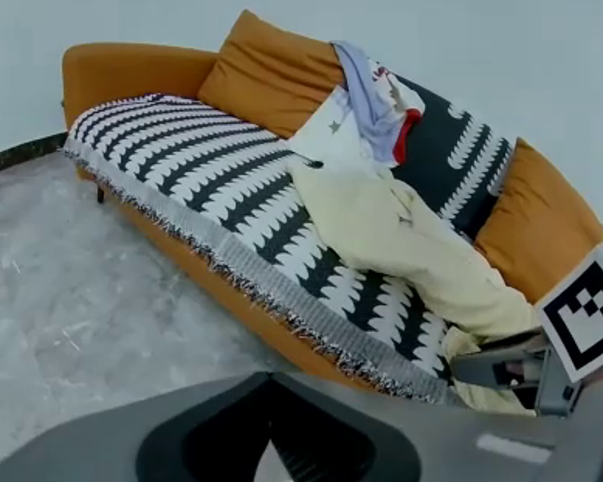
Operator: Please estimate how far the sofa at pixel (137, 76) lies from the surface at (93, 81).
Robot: 12.8 centimetres
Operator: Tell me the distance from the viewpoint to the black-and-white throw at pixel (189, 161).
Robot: 35.1 centimetres
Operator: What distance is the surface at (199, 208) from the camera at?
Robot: 29.9 centimetres
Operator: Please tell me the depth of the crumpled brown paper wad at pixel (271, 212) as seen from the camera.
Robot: No crumpled brown paper wad in this image
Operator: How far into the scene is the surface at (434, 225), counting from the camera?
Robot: 45.4 centimetres
